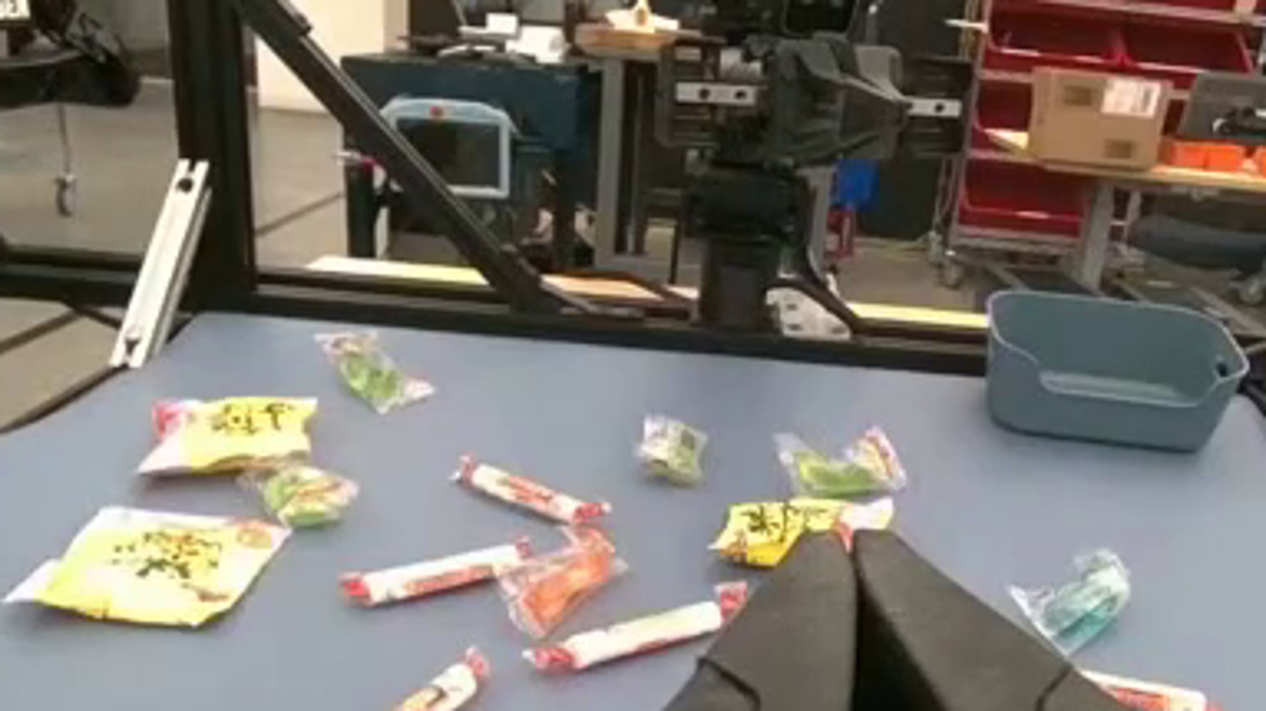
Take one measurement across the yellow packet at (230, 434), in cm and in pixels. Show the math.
Real size ≈ 6.9 cm
Edge pixels: (157, 434), (305, 434)
Size in pixels = 305 - 157 = 148 px
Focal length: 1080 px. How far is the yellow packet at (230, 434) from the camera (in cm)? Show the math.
Depth = focal length × real size / size in pixels = 1080 × 6.9 / 148 = 50.4 cm
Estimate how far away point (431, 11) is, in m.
4.522
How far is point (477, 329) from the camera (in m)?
0.741
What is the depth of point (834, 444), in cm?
61.8
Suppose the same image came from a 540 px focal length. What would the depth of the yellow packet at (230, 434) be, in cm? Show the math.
Depth = focal length × real size / size in pixels = 540 × 6.9 / 148 = 25.2 cm
